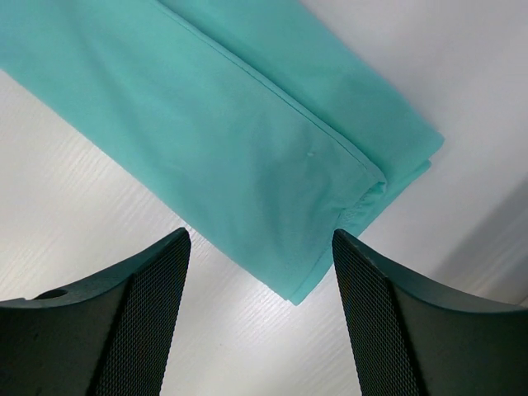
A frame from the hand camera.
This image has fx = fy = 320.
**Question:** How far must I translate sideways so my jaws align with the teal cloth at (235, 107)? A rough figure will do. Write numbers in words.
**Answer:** two centimetres left

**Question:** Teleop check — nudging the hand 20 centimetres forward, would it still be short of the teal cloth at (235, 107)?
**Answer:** no

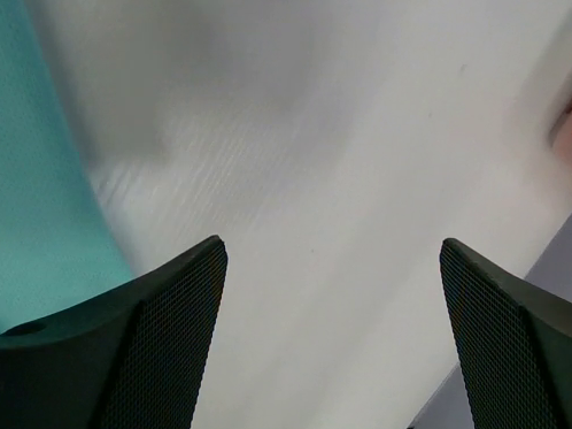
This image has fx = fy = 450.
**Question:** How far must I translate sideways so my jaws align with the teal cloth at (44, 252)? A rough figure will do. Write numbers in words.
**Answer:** ten centimetres left

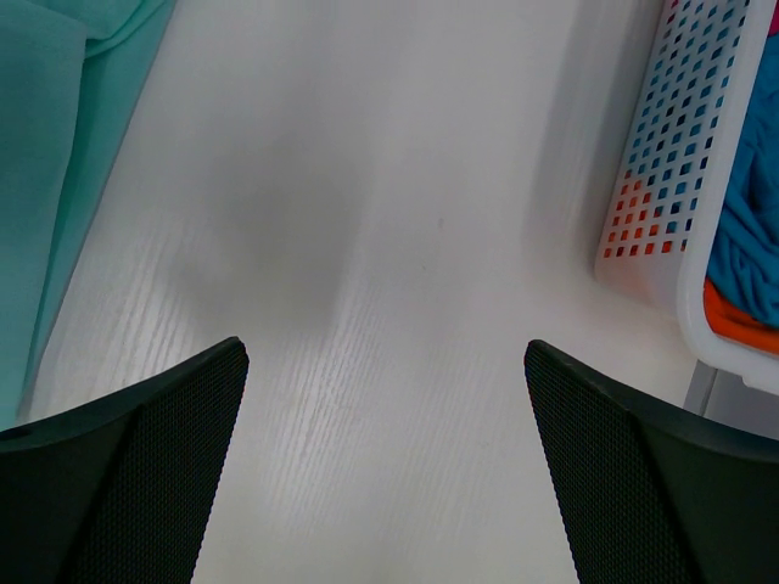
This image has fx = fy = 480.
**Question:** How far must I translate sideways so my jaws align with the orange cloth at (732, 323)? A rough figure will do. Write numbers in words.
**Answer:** twenty centimetres right

